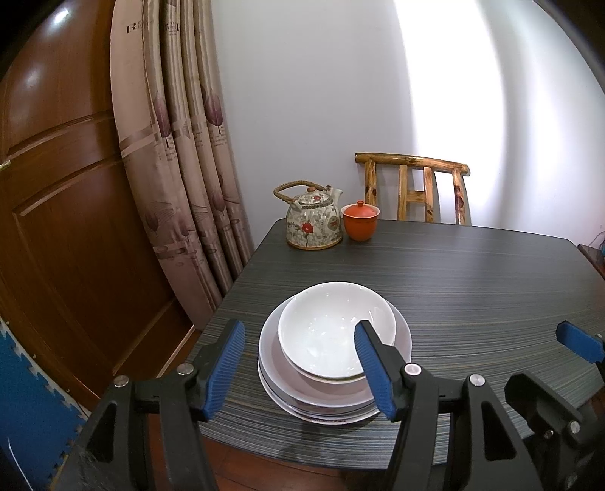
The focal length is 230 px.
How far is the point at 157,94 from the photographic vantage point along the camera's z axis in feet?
1.50

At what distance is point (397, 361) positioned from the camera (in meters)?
0.08

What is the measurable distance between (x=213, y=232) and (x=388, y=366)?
833 millimetres

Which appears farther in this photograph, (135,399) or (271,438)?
(271,438)

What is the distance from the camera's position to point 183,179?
668 mm

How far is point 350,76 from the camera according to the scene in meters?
0.57

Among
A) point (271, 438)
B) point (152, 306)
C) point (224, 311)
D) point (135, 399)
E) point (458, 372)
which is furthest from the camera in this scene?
point (152, 306)

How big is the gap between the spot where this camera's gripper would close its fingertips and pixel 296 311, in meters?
0.10

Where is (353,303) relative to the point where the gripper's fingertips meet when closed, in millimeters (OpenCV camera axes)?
(59, 10, 107)

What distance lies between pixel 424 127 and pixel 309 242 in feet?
1.88

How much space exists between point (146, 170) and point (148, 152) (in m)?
0.06

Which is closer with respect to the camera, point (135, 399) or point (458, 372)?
point (135, 399)

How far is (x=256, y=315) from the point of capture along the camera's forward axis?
0.36m

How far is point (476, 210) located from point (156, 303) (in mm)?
1295

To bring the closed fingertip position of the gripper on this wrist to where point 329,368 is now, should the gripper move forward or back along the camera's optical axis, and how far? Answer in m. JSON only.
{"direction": "forward", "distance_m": 0.051}

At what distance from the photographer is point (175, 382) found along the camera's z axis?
2.56 inches

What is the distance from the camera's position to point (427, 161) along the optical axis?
0.63 m

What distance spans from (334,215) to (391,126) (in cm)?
43.9

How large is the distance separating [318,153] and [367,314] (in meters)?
0.69

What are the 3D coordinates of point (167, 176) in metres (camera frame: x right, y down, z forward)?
(-0.403, -0.259, 0.598)

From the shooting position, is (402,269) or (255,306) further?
(402,269)

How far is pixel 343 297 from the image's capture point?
243 millimetres

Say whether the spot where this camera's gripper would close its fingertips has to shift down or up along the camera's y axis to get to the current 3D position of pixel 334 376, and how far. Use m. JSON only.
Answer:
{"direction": "down", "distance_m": 0.058}

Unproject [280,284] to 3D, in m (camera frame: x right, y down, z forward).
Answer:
(-0.034, 0.043, 0.423)

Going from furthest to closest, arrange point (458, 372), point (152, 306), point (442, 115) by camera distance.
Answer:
point (152, 306) → point (442, 115) → point (458, 372)

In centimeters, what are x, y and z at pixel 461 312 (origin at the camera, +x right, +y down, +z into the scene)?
(26.7, 8.5, 30.5)

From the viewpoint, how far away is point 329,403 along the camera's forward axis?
171 mm
